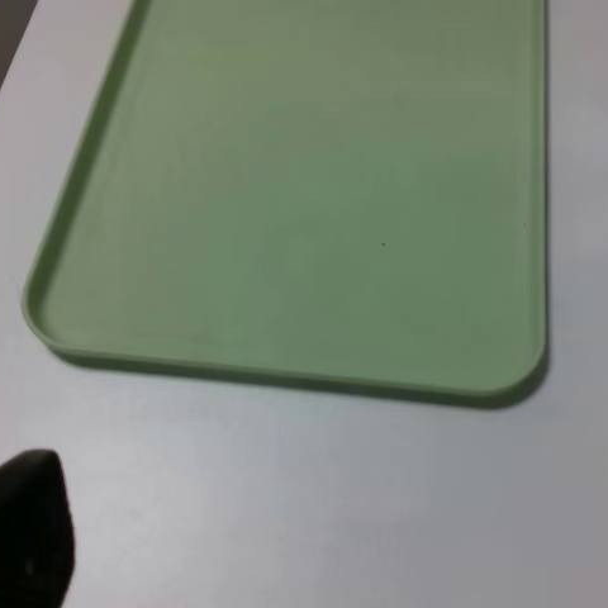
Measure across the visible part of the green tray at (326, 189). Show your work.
True span ≈ 27.0 cm
Edge pixels: (58, 203), (546, 203)
Apparent span = 546 − 58 = 488 px
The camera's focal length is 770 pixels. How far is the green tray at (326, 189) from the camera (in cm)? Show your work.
Distance = focal length × true span ÷ apparent span = 770 × 27.0 ÷ 488 = 42.6 cm
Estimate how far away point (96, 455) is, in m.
0.360
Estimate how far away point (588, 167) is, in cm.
44.8
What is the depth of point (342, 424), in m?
0.367
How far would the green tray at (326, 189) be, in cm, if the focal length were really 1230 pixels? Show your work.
Distance = focal length × true span ÷ apparent span = 1230 × 27.0 ÷ 488 = 68.1 cm
